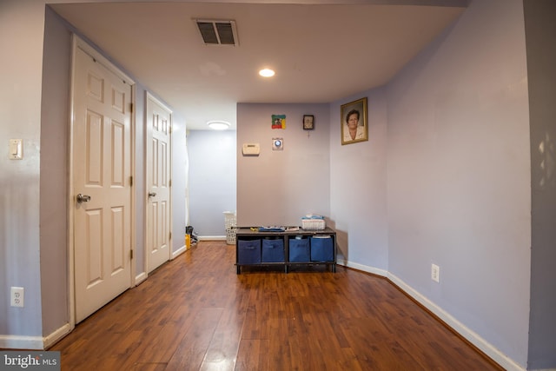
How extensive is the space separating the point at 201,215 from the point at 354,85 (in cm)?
351

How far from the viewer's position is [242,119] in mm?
3395

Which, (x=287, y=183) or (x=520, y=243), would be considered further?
(x=287, y=183)

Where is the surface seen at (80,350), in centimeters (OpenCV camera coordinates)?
(-120, 100, 153)

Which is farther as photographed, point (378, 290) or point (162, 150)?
point (162, 150)

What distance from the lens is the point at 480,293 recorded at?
1.55 meters

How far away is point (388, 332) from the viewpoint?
5.67 ft

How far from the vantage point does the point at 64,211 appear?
1704 mm

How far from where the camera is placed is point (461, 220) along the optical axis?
67.0 inches

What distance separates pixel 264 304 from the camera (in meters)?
2.14

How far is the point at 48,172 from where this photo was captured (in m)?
1.58

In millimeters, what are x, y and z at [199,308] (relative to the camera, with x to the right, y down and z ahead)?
(-648, 1016, 2072)

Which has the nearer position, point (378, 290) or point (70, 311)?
point (70, 311)

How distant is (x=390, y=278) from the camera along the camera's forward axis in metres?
2.70

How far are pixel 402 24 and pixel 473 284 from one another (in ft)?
5.89

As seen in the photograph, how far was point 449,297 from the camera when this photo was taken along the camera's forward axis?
5.96 feet

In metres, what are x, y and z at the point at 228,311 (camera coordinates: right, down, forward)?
(-0.40, 1.01, 2.03)

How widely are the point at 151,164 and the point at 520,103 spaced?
318 cm

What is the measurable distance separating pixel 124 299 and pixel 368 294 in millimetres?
2226

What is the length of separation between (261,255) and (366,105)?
217cm

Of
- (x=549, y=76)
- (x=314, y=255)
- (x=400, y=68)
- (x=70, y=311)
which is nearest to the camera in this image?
(x=549, y=76)

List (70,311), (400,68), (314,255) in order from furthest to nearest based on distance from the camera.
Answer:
(314,255) → (400,68) → (70,311)

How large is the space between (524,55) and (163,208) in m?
3.53
